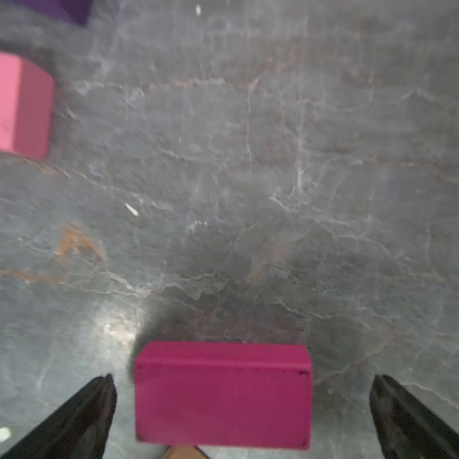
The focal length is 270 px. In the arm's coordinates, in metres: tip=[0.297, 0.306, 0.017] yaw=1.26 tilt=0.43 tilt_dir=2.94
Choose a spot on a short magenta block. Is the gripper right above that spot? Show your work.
Short magenta block: at (222, 396)
Where the gripper would land: (244, 389)
Error right in the picture: about -0.008 m
Error up in the picture: about 0.001 m
Picture right, in the arm's axes = (cos(yaw), sin(yaw)) = (cos(1.26), sin(1.26)) = (0.306, 0.952)
Picture up, in the arm's axes = (-sin(yaw), cos(yaw)) = (-0.952, 0.306)
Move = error right * picture right + error up * picture up = -0.008 * (0.306, 0.952) + 0.001 * (-0.952, 0.306) = (-0.003, -0.007) m
Target = tip + move = (0.297, 0.306) + (-0.003, -0.007) = (0.294, 0.299) m
Distance to move = sqrt((-0.003)^2 + (-0.007)^2) = 0.008 m
Lined up (within 0.02 m)? 0.008 < 0.02, so yes
